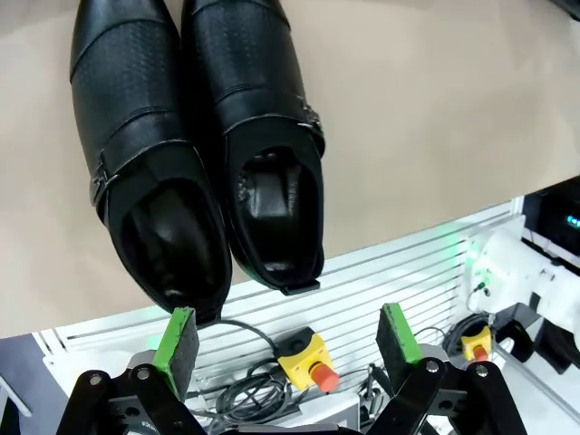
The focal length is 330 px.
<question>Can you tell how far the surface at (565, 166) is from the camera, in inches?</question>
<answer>19 inches.</answer>
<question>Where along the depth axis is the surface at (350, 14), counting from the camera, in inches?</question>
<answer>10 inches.</answer>
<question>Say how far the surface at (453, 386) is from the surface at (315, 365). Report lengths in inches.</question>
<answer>18 inches.</answer>
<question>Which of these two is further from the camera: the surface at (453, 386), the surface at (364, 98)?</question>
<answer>The surface at (364, 98).</answer>
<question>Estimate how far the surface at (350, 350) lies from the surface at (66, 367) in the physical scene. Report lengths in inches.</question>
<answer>21 inches.</answer>
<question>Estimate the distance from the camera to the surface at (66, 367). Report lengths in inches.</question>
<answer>16 inches.</answer>
